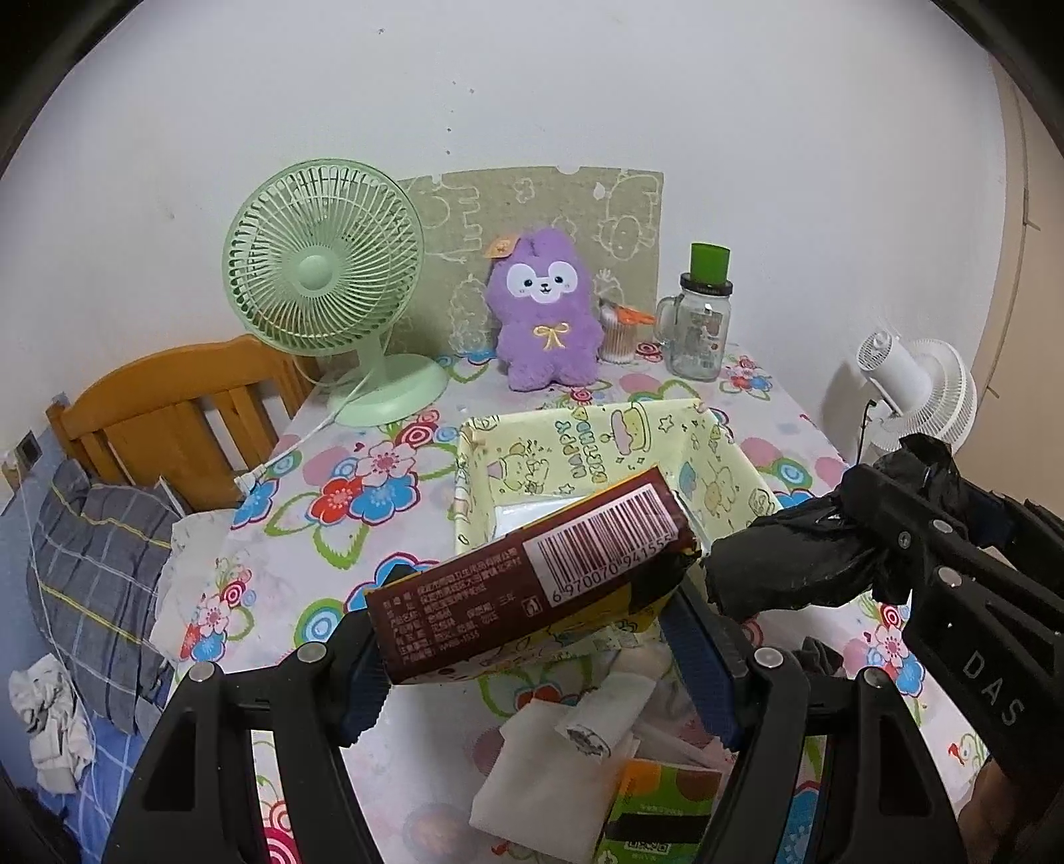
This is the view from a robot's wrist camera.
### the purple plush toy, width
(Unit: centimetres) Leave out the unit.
12.6

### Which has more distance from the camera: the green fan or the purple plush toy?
purple plush toy

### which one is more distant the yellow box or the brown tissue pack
yellow box

